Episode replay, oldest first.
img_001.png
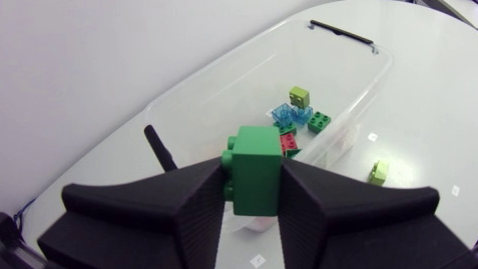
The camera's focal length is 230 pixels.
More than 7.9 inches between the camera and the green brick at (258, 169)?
No
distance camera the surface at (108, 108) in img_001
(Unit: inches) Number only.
20.1
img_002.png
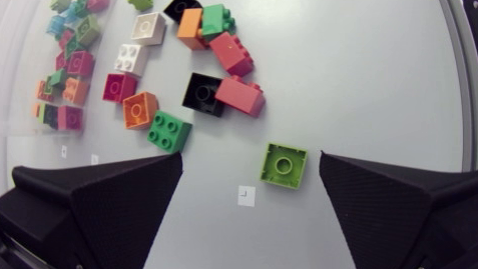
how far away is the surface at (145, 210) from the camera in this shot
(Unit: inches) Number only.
3.0
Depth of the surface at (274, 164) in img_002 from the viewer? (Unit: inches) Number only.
6.8
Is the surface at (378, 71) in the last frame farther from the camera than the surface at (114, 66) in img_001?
No
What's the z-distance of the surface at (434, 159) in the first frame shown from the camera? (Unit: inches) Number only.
11.4
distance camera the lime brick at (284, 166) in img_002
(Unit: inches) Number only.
7.1
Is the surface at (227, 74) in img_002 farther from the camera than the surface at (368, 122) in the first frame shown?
No
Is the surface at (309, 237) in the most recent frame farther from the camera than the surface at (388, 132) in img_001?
No
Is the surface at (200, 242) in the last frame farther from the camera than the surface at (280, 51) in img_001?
No
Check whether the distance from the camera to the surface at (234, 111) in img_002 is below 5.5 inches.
No
